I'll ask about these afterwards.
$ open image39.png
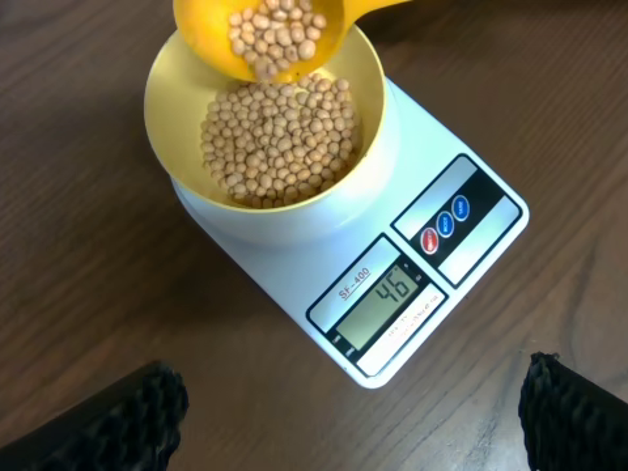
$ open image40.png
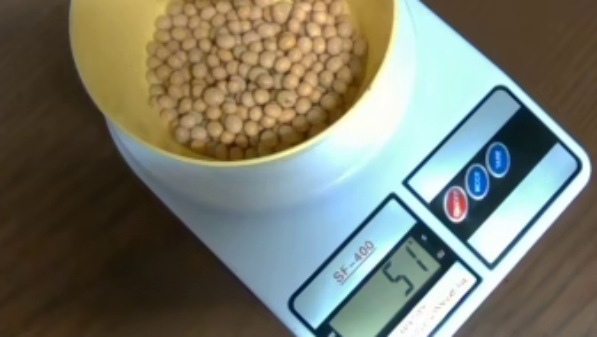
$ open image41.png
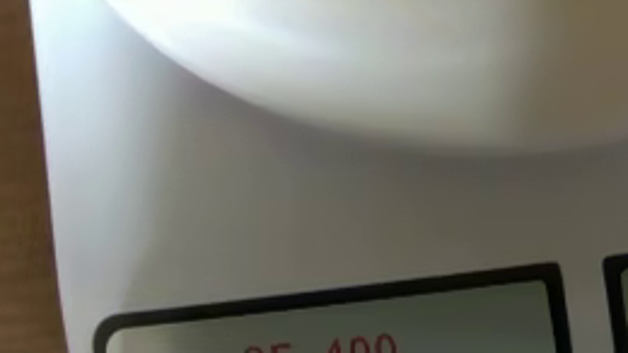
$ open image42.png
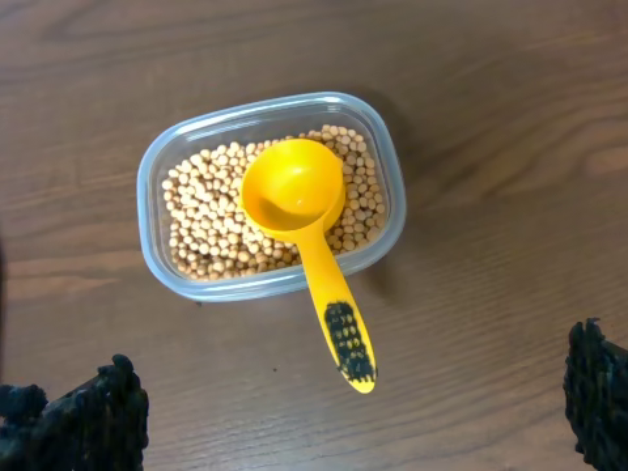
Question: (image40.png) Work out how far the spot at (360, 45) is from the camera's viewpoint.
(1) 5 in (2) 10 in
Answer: (2) 10 in

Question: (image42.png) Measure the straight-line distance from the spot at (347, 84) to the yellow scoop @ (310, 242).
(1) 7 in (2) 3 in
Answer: (1) 7 in

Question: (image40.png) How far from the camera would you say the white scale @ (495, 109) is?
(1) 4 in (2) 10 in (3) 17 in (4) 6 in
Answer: (2) 10 in

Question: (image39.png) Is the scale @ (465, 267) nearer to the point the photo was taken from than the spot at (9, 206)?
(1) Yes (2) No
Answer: (1) Yes

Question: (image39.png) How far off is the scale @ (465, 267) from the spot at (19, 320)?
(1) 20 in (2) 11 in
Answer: (2) 11 in

